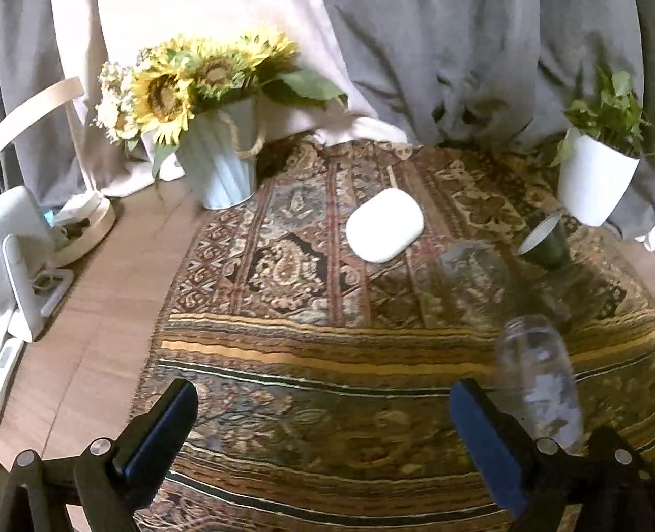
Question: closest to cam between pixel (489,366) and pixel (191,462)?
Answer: pixel (191,462)

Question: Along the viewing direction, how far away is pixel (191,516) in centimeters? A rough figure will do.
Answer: 16 cm

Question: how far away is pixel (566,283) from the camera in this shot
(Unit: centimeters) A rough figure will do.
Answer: 23 cm

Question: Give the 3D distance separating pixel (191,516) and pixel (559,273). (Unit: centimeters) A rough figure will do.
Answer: 38 cm

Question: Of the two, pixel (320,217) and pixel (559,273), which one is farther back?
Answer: pixel (320,217)

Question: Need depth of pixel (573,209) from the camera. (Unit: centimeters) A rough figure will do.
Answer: 40 cm

